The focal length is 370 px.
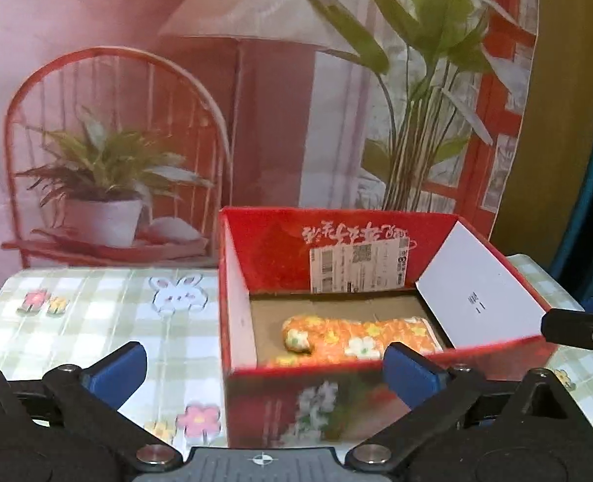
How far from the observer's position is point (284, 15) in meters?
0.43

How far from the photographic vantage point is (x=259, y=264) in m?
0.43

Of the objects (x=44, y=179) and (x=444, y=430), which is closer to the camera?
(x=444, y=430)

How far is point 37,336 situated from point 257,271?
0.938 ft

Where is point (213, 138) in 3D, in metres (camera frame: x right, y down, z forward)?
(-0.121, -0.153, 0.518)

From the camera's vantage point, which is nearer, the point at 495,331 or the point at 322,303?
the point at 495,331

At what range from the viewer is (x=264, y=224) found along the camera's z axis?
1.325 feet

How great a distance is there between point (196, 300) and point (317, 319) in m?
0.16

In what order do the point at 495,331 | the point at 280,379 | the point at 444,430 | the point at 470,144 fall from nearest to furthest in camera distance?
the point at 444,430 → the point at 280,379 → the point at 495,331 → the point at 470,144

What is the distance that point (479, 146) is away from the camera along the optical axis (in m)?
0.56

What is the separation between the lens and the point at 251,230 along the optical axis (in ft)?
1.32

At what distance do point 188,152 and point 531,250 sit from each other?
0.73m

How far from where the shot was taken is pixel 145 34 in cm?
42.2

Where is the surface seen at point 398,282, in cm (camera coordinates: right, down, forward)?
(13.6, 5.4, 47.4)

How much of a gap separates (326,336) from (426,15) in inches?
18.49

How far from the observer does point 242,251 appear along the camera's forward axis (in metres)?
0.41

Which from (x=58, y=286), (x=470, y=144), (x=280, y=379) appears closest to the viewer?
(x=280, y=379)

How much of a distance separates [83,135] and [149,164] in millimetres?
121

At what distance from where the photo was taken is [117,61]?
0.43 m

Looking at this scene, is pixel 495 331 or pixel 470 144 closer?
pixel 495 331

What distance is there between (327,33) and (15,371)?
0.58 metres

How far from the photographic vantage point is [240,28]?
43.8cm

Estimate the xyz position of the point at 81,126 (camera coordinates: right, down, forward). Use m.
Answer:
(-0.327, -0.182, 0.474)
